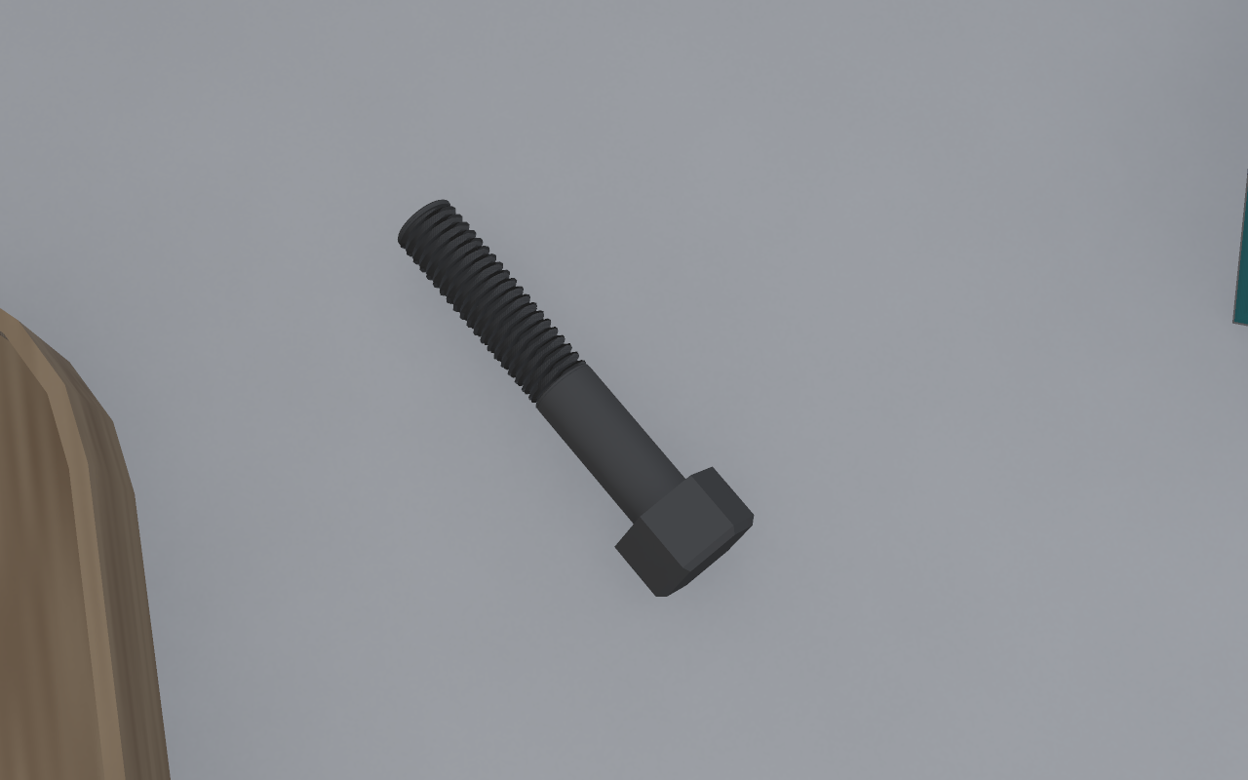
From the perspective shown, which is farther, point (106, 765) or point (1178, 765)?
point (1178, 765)

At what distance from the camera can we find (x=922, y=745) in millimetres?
221

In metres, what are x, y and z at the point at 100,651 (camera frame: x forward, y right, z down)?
(0.203, -0.067, 0.034)

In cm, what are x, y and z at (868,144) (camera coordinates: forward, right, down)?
(24.4, 3.8, -3.8)

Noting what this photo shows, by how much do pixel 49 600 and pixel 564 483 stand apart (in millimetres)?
75

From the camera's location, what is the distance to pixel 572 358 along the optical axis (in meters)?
0.224

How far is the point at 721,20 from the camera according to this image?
0.250m

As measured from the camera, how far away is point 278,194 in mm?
242

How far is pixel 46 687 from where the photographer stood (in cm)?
22.0

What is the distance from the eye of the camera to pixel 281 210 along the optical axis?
0.791ft

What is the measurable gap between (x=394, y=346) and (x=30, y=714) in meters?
0.072

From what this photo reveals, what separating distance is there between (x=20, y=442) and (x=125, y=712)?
0.048 meters

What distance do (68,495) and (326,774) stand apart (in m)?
0.055

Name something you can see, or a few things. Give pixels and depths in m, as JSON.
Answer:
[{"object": "bolt", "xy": [581, 409], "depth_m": 0.220}]

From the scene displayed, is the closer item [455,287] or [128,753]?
[128,753]

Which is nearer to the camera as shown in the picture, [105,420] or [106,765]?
[106,765]

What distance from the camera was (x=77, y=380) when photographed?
22.8 centimetres

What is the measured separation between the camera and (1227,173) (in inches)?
9.57
